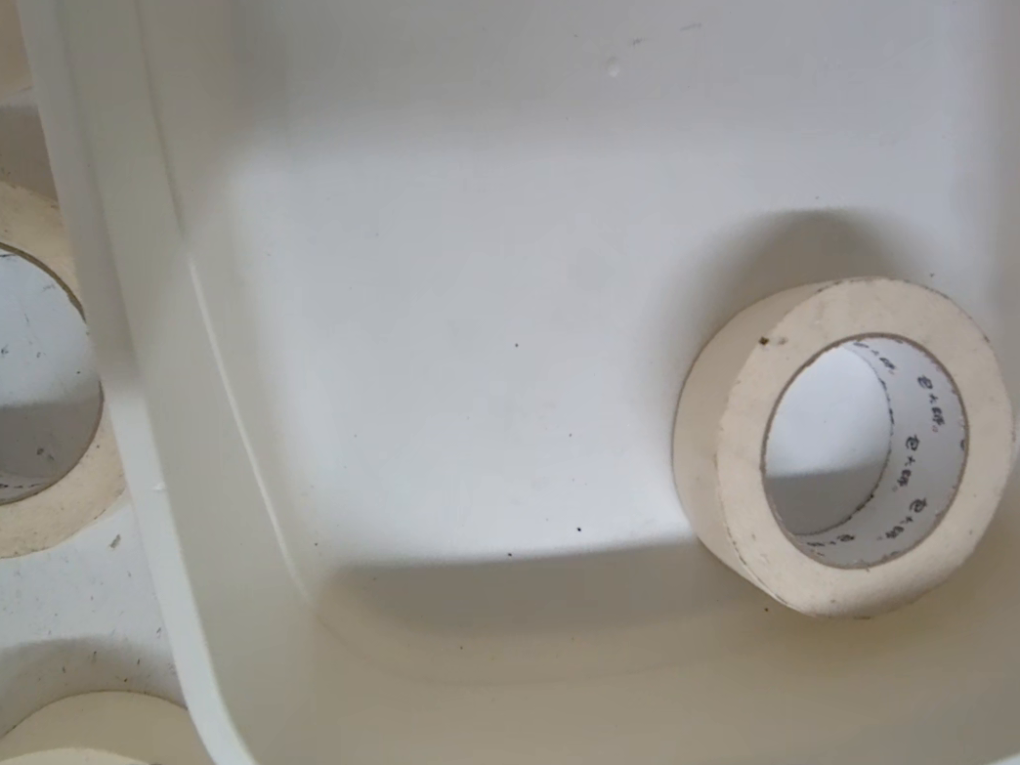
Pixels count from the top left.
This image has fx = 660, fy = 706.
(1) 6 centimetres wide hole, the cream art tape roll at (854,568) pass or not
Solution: No.
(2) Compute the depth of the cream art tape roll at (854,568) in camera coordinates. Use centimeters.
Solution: 24.0 centimetres from the camera.
